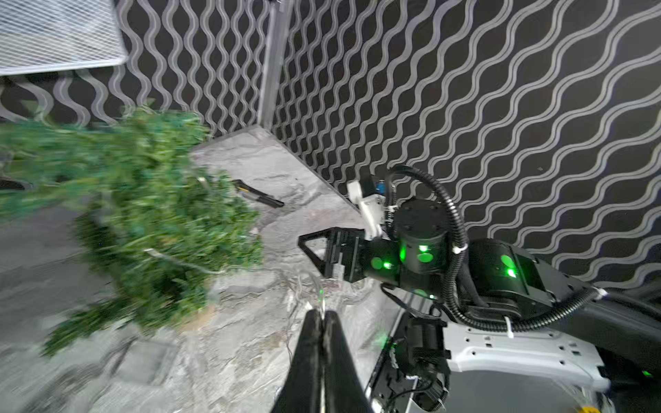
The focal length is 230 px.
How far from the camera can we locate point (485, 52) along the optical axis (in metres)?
0.440

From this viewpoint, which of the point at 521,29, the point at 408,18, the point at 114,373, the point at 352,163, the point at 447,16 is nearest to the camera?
the point at 114,373

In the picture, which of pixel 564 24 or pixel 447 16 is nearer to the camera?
pixel 564 24

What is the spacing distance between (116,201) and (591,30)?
0.662 m

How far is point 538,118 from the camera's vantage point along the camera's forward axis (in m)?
0.435

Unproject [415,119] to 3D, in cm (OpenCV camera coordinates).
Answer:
(22.0, -17.6, 57.1)

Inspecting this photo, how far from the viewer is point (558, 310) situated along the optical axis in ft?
0.754

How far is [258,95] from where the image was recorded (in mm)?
809

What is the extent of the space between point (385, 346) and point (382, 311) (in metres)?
0.073

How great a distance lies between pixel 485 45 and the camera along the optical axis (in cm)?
43.6

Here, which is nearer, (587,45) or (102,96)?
(587,45)

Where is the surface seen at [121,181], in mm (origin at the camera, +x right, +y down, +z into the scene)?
(-174, -11, 197)

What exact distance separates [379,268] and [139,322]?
276 millimetres

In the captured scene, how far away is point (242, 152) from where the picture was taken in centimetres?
73.9

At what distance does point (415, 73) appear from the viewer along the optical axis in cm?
52.8

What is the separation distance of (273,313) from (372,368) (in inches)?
9.27

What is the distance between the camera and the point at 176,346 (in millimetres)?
401

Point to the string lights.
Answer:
(169,257)
